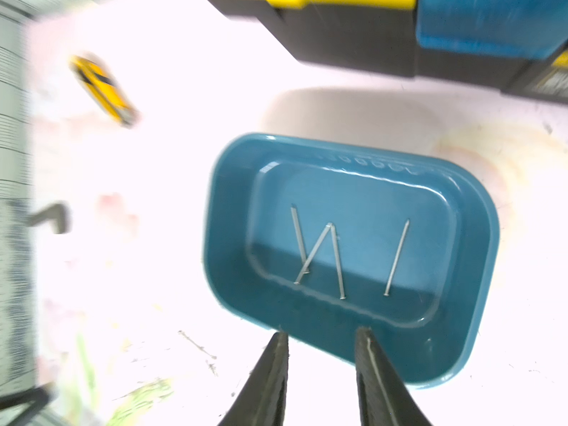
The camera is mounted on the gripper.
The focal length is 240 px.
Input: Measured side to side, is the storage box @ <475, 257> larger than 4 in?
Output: yes
